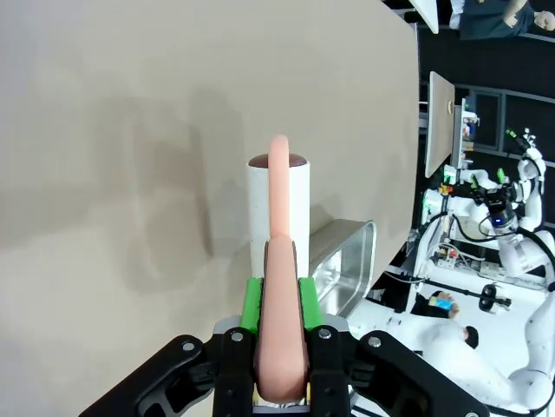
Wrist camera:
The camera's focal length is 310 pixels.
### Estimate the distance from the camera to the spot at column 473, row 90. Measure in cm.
345.3

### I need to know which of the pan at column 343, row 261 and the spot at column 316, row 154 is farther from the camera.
pan at column 343, row 261

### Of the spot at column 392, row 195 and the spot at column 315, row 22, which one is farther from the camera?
spot at column 392, row 195

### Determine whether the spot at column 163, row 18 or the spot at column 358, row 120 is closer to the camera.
spot at column 163, row 18

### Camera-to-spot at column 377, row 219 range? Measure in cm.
60.1

